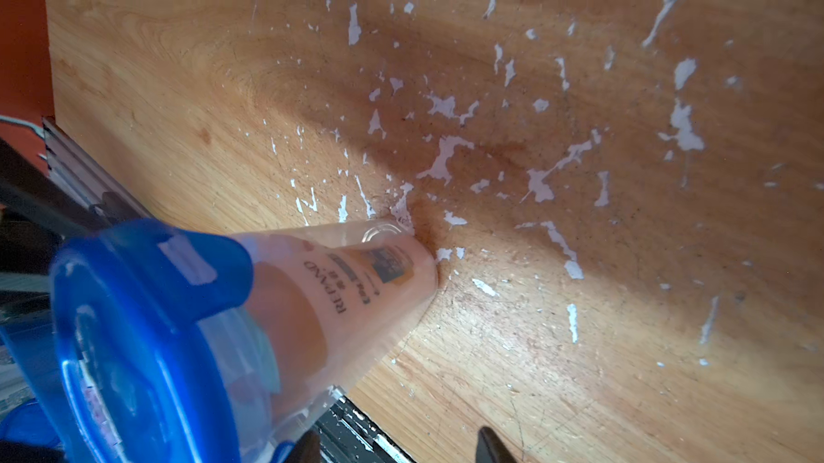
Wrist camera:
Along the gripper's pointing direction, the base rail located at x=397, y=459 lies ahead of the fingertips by 3.6 in.
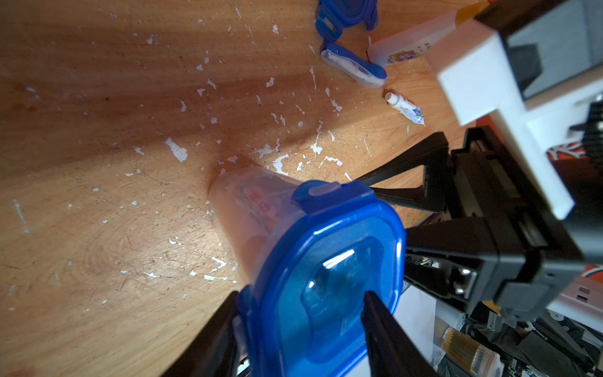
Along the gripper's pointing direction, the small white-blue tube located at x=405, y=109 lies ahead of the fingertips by 10.3 in.
